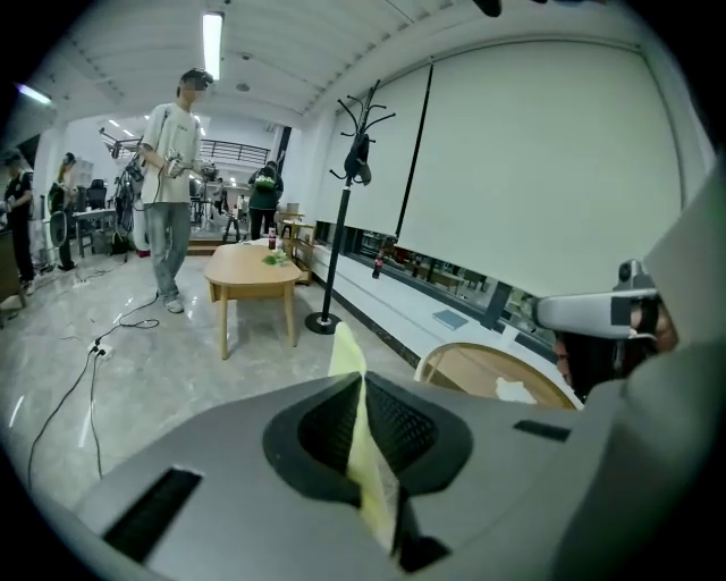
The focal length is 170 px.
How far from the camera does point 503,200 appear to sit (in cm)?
72.2

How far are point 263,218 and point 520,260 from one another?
3384mm

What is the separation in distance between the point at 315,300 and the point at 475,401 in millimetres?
1695

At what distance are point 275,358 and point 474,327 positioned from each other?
3.784ft

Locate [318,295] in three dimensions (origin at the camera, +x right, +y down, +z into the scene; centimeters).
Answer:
(-47.1, 5.9, 179.7)

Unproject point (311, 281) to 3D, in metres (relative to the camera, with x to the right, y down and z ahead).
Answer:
(-0.647, -0.103, 2.128)

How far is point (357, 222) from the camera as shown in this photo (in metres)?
1.720

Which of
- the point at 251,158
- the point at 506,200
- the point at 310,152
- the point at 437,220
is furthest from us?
the point at 251,158

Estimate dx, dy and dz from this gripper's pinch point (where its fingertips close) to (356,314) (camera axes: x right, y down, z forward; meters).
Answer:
(-0.057, 0.167, 1.395)

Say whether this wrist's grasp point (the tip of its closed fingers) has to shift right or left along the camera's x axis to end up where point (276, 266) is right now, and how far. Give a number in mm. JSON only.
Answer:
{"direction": "left", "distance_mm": 513}

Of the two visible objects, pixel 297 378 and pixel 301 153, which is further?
pixel 301 153

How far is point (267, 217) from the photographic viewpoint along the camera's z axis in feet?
8.499

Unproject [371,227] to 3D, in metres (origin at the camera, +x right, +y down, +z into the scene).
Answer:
(0.086, -0.590, 1.560)

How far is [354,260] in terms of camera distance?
1979 millimetres

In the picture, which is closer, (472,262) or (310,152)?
(472,262)

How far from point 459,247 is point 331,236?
6.929 feet

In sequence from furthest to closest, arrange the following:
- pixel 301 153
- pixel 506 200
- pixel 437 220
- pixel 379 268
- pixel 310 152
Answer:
pixel 301 153 → pixel 310 152 → pixel 379 268 → pixel 437 220 → pixel 506 200

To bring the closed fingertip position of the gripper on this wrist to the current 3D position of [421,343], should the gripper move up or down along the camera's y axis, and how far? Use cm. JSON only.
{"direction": "down", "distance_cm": 27.4}

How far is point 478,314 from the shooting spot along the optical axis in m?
0.982

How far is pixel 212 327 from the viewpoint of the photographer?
0.917m

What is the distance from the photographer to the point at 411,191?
3.919ft

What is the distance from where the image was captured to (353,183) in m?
1.745

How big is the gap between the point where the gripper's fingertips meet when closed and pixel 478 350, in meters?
0.644

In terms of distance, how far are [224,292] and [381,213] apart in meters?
1.324

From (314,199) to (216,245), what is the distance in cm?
190.7

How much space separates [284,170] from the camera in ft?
11.484
